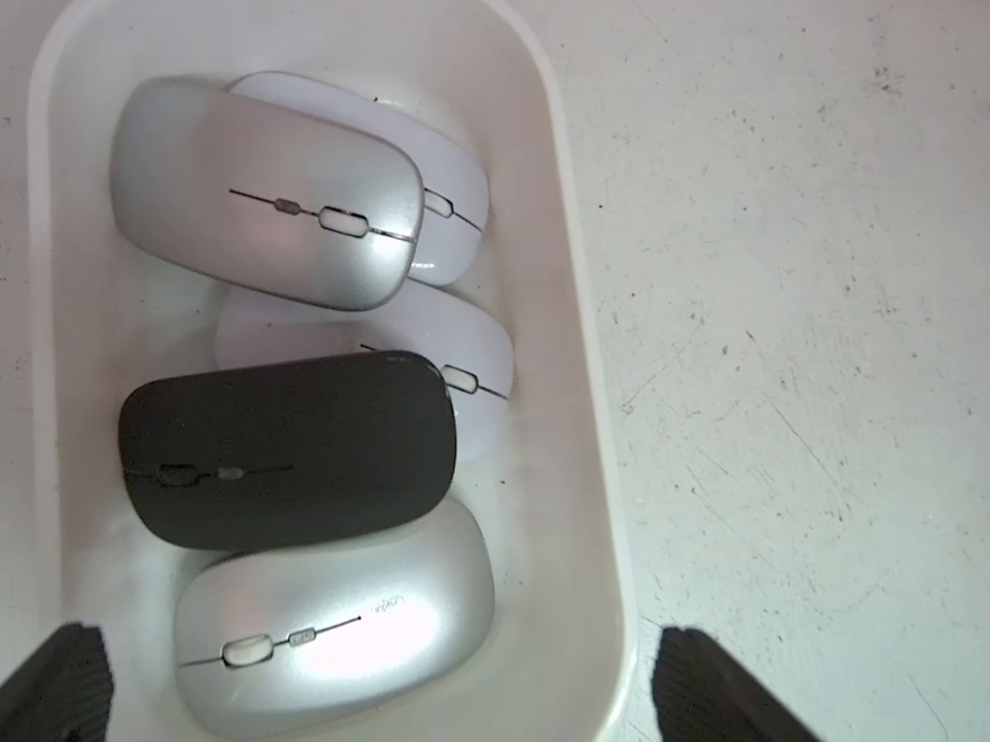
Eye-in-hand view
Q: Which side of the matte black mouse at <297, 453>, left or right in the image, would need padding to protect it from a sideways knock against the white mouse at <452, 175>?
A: right
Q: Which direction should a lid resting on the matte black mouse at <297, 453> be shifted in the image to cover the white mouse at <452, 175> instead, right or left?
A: right
